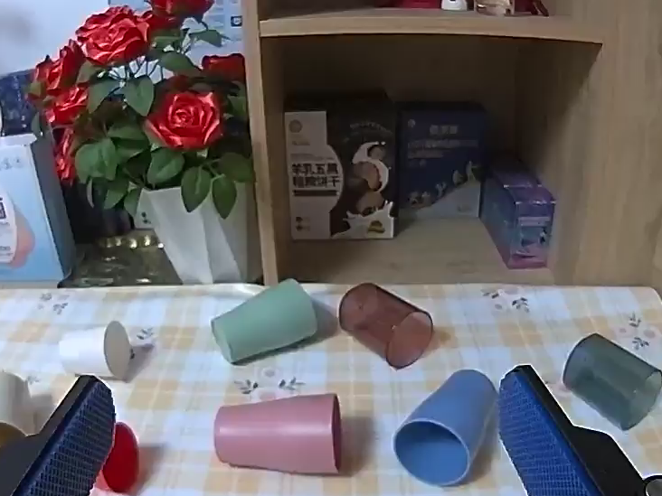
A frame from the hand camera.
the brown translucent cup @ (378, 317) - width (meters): 0.065
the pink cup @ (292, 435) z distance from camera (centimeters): 44.5
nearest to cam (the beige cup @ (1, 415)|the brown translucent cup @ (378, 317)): beige cup
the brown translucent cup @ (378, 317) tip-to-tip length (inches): 4.4
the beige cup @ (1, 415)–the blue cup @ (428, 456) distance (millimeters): 396
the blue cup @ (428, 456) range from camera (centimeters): 47.0
